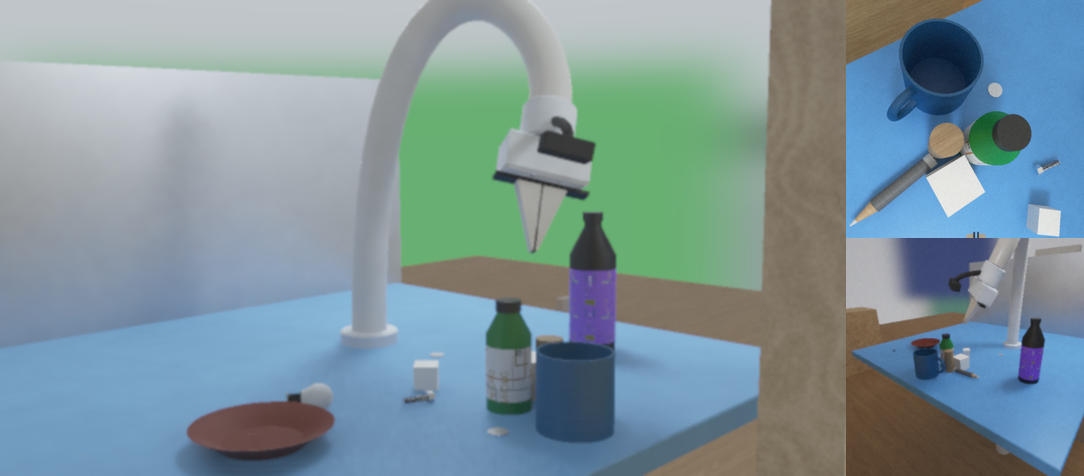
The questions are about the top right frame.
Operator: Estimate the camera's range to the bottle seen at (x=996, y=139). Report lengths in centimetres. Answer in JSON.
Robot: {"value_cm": 17.2}
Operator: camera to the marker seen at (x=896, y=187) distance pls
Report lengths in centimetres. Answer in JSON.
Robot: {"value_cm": 24.9}
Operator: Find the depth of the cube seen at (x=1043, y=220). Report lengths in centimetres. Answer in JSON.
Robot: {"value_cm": 26.0}
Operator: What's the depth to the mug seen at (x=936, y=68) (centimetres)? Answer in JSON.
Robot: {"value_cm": 30.0}
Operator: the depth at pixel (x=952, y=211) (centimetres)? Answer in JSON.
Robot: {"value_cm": 22.7}
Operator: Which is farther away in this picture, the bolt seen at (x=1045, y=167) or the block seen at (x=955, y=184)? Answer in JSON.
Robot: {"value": "bolt"}
